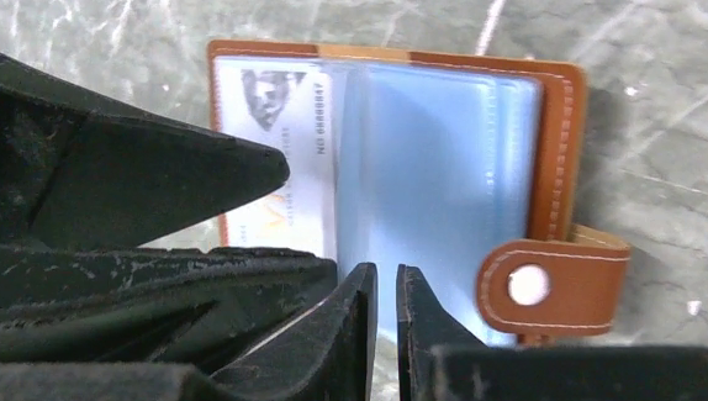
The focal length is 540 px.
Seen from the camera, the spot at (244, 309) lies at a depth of 13 cm.
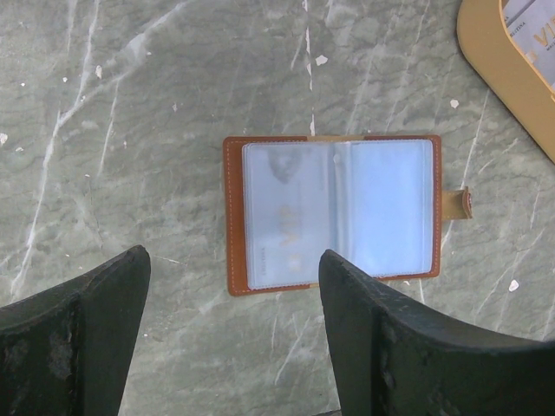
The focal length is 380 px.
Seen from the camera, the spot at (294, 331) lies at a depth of 27 cm.
